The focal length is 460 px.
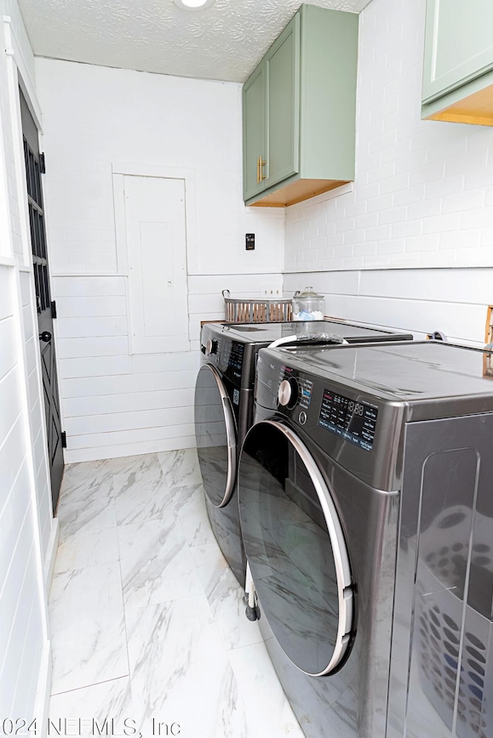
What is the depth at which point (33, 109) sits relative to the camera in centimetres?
237

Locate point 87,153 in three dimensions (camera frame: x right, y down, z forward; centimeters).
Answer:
(-100, -136, 283)

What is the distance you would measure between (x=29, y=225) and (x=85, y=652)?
1.72m

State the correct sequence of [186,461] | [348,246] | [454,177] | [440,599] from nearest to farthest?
[440,599] < [454,177] < [348,246] < [186,461]

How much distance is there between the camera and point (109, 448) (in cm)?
319

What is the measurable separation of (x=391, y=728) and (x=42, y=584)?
3.70ft

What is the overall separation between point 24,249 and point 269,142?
157 cm

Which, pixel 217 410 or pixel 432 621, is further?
pixel 217 410

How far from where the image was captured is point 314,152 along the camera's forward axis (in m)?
2.28

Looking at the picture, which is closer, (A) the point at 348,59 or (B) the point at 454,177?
(B) the point at 454,177

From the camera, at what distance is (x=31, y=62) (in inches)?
96.3

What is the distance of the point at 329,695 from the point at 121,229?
2735 mm

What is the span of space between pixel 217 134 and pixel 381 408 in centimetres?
286

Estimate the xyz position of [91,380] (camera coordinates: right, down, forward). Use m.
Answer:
(-1.05, 0.08, 3.08)

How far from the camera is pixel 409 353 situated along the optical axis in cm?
135

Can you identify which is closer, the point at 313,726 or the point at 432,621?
the point at 432,621

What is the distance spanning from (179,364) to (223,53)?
195 centimetres

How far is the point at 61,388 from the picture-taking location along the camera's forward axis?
3015mm

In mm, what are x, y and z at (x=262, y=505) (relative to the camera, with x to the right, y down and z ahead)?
(46, 389, 1312)

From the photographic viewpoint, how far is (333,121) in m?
2.27

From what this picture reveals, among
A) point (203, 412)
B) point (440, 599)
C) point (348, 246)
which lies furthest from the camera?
point (348, 246)

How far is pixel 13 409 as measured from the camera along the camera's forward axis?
4.13ft

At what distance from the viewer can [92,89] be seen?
277 centimetres
